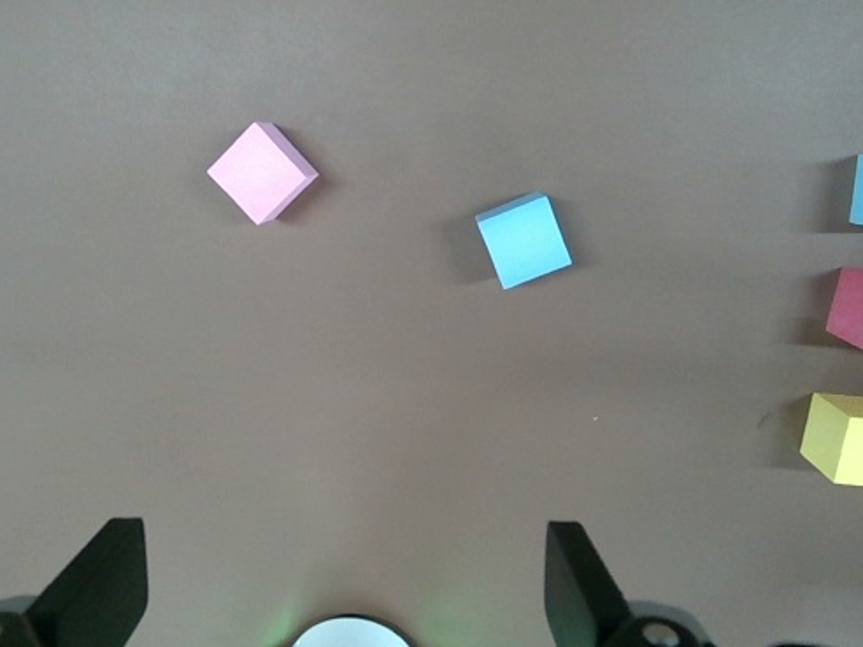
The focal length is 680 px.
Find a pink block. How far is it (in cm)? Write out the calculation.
Pixel: (263, 172)
Endpoints: (234, 144), (292, 201)
Apparent size = √((292 - 234)² + (201 - 144)²) = 81 px
Physical size ≈ 6.6 cm
Depth = focal length · physical size / apparent size = 680 · 6.6 / 81 = 55.4 cm
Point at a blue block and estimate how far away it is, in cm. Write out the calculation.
Pixel: (520, 230)
Endpoints: (509, 201), (537, 275)
Apparent size = √((537 - 509)² + (275 - 201)²) = 79 px
Physical size ≈ 6.5 cm
Depth = focal length · physical size / apparent size = 680 · 6.5 / 79 = 55.9 cm
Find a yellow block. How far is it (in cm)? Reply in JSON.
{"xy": [860, 440], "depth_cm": 57.4}
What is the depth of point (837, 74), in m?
0.564
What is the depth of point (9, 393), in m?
0.699
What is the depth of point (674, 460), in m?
0.655
